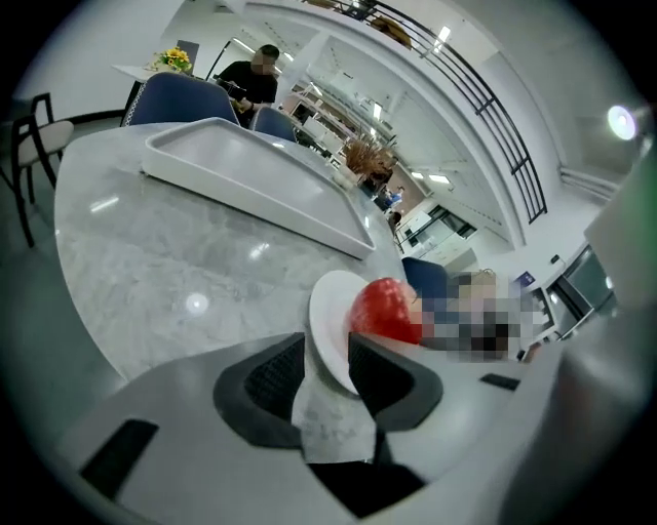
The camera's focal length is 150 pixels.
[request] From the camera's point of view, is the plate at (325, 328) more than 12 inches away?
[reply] no
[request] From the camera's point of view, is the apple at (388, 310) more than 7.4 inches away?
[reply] no
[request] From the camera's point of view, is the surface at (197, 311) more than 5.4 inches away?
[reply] no
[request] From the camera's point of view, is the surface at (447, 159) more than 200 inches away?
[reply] no
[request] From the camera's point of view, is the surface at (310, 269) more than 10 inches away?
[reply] no
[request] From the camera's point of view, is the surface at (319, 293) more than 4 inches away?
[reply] yes
